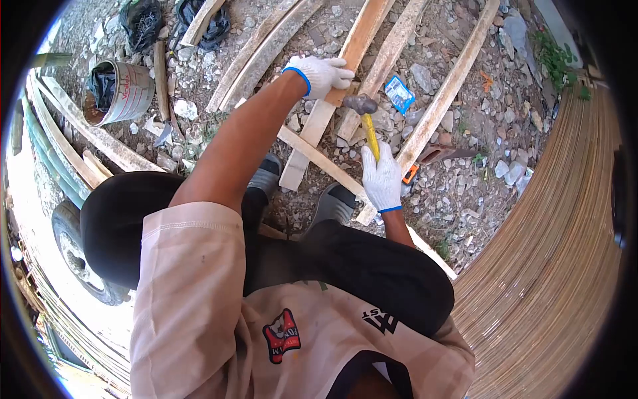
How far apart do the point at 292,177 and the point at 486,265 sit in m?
0.920

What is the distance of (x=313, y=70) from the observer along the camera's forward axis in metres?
0.315

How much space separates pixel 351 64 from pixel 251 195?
41.1 centimetres

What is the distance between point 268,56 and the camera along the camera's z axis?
0.399m

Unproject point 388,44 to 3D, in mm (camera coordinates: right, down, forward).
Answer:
(189, -399, 403)

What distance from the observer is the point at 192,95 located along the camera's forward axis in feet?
1.448

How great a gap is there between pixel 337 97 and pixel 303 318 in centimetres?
45.6

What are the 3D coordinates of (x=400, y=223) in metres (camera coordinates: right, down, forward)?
(0.172, 0.054, 0.389)

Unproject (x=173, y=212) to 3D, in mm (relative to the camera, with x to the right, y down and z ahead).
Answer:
(-118, 13, 139)

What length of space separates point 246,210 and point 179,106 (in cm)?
35.8

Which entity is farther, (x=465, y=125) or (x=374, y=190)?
(x=465, y=125)

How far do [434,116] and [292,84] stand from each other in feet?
1.486

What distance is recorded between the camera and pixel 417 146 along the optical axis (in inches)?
21.17

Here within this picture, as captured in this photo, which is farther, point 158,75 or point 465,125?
point 465,125

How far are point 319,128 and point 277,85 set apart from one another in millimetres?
239

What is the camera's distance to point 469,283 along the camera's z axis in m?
0.664

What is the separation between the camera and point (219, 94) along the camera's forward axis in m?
0.414

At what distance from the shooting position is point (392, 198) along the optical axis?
388mm

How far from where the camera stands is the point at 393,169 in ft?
1.222

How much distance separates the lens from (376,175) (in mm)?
387
